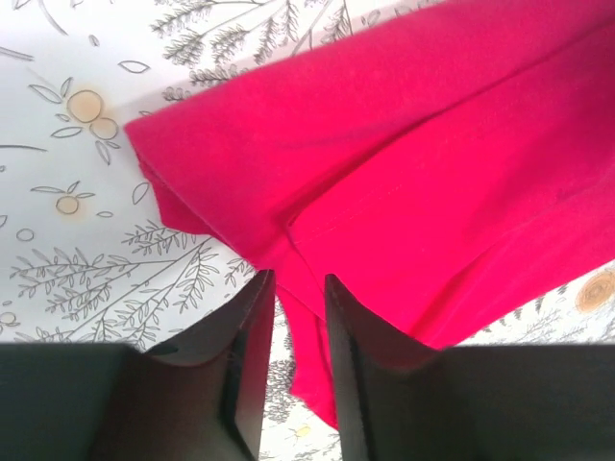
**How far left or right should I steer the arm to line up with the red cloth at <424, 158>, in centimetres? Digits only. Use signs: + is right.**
+6.0

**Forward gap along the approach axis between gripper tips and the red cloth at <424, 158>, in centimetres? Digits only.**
5.9

